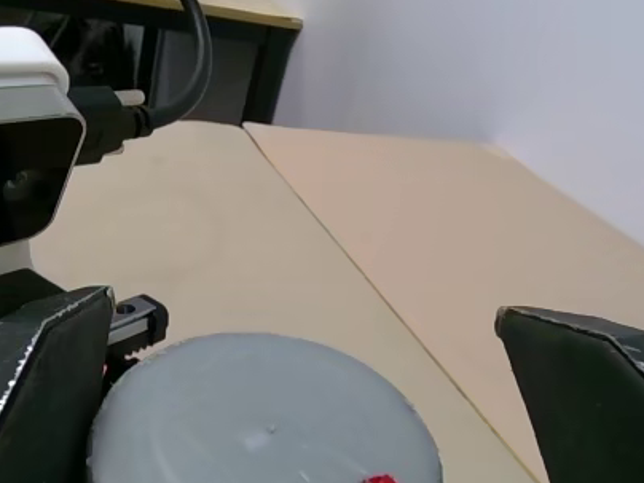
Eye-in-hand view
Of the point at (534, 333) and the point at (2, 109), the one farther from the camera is the point at (2, 109).
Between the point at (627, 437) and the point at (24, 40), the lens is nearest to the point at (627, 437).
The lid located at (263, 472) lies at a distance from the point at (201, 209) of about forty-five centimetres.
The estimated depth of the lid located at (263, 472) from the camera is seven centimetres.
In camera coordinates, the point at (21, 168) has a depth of thirteen centimetres.
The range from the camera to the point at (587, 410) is eight centimetres.
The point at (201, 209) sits fifty-one centimetres from the camera.
